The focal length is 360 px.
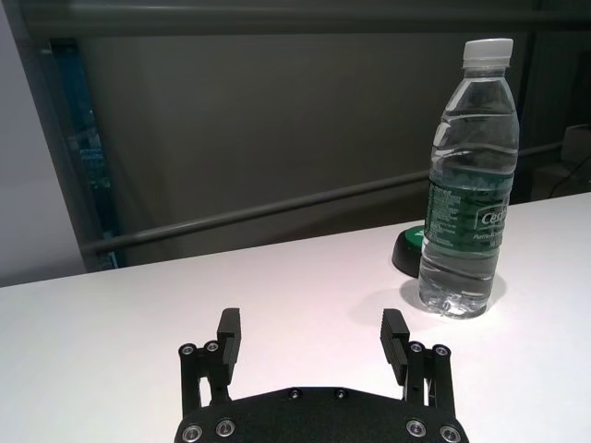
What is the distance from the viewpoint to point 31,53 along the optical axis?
0.445 m

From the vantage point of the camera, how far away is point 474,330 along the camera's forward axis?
0.298m

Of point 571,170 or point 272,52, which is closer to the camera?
point 272,52

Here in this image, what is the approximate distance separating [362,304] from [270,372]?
0.382ft

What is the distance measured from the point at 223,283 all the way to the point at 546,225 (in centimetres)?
43.0

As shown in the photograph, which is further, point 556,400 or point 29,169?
point 29,169

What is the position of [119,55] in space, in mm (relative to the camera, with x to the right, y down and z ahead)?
(-312, -298, 647)

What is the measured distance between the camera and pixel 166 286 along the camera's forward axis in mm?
398

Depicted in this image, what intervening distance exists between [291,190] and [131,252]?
388mm

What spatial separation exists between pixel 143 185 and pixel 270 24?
40.9cm

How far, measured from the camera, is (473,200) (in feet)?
0.870

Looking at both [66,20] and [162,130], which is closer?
[66,20]

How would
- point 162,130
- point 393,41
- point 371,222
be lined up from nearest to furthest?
point 162,130
point 393,41
point 371,222

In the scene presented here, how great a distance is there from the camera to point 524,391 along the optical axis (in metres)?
0.239

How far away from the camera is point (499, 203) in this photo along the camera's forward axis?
0.861 feet

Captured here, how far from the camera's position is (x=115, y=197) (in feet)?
2.445

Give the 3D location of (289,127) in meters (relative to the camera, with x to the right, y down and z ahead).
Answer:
(-0.007, -0.215, 0.834)

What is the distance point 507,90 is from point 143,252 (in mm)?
707

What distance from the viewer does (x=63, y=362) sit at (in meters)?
0.295

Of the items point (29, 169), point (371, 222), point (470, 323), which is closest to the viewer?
point (470, 323)

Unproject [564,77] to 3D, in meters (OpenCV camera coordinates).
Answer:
(0.859, -0.454, 1.132)

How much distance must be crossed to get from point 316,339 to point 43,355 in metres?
0.232

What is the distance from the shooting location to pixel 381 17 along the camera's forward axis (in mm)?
771
